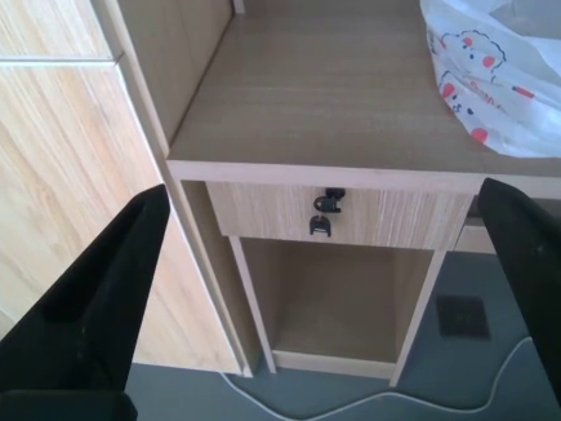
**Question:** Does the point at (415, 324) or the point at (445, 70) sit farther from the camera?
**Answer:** point at (415, 324)

